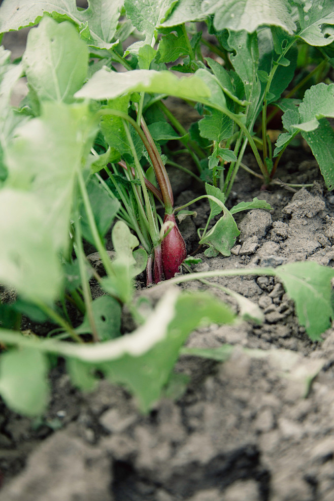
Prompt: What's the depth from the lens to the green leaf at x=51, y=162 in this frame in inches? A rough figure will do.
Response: Around 9 inches

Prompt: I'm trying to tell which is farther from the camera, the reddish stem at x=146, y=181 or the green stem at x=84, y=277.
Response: The reddish stem

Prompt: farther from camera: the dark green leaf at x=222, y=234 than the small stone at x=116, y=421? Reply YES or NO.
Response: YES

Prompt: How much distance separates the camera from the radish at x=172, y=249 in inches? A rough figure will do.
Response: Around 14 inches

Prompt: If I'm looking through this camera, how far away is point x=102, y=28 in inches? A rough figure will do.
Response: Around 14 inches

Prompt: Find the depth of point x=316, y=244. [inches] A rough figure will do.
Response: Around 13 inches

